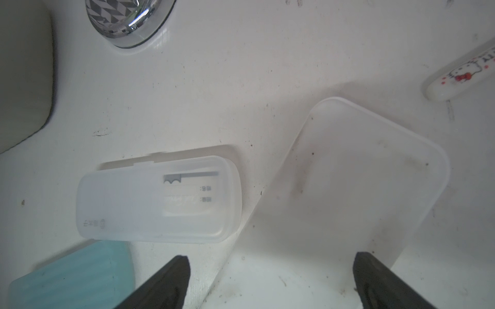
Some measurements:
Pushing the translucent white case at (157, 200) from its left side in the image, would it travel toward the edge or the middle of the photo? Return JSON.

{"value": "the middle"}

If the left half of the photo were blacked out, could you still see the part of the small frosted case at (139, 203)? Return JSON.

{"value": "no"}

